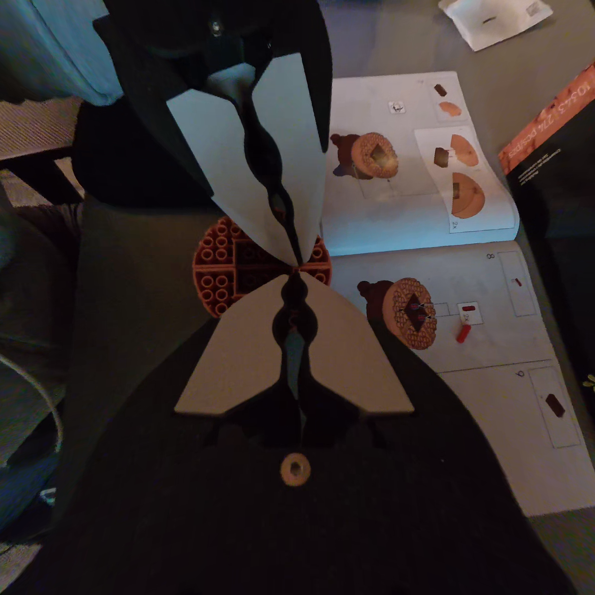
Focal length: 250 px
Quick check: how far is the spot at [229, 332] from the spot at [593, 472], in mm?
Around 271 millimeters.

Depth reading at the spot at [245, 242], in mm?
Around 147 millimeters.

which is deeper the spot at [107, 104] or the spot at [218, 5]
The spot at [107, 104], by depth.

